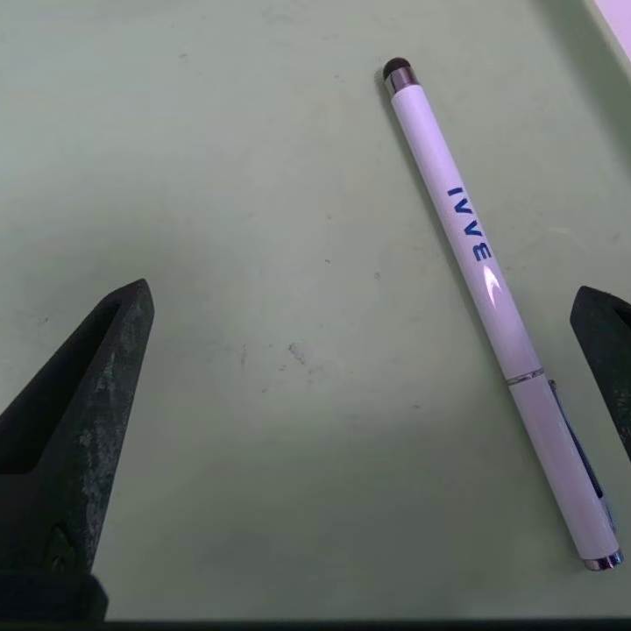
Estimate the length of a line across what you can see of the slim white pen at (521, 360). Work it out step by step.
Actual span ~ 13.9 cm
Edge pixels: (393, 60), (610, 568)
Span in the image = sqrt((610 - 393)**2 + (568 - 60)**2) = 552 px
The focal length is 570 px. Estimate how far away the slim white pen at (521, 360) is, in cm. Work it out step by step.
Depth = focal length * actual span / span in the image = 570 * 13.9 / 552 = 14.4 cm
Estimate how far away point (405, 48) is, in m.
0.16
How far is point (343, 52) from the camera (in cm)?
16.3
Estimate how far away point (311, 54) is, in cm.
16.4
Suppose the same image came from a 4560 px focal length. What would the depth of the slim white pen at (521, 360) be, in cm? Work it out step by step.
Depth = focal length * actual span / span in the image = 4560 * 13.9 / 552 = 114.8 cm
